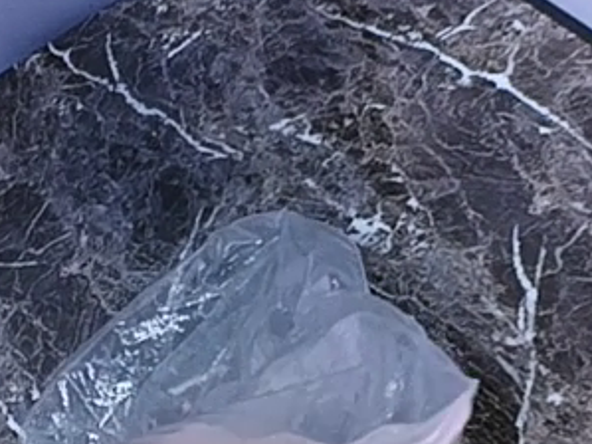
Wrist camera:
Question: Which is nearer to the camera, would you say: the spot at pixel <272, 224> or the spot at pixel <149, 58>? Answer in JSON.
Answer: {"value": "spot at pixel <272, 224>"}

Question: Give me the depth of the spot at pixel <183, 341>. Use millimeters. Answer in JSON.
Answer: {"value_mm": 411}

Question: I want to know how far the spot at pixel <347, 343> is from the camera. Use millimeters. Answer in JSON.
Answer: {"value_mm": 372}

